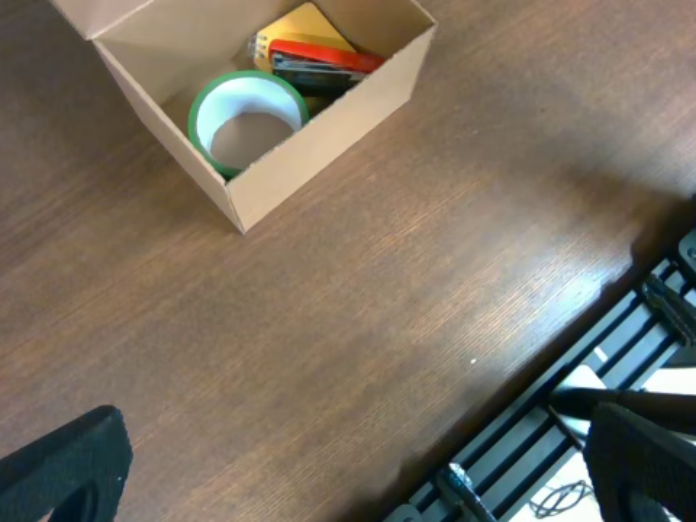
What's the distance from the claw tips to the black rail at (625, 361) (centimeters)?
36
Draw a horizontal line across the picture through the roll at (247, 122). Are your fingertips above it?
no
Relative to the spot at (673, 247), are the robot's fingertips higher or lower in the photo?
lower
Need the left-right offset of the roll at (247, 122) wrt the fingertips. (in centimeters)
10 to the left
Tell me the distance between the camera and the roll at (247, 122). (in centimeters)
40
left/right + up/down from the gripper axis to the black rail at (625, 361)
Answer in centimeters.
21 to the right, then 17 down
